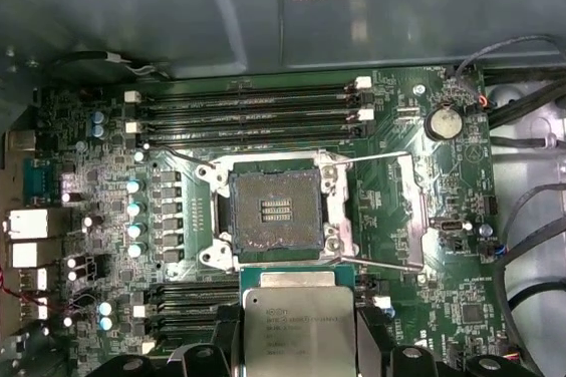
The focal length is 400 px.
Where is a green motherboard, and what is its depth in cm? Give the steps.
Location: (105, 137)
Edge pixels: (72, 229), (496, 213)
Apparent span = sqrt((496 - 72)^2 + (229 - 213)^2) = 424 px
Real span ≈ 27.7 cm
Depth = focal length * real span / apparent span = 400 * 27.7 / 424 = 26.1 cm
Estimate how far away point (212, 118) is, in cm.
26.6
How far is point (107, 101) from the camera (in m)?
0.270
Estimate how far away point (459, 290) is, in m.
0.253
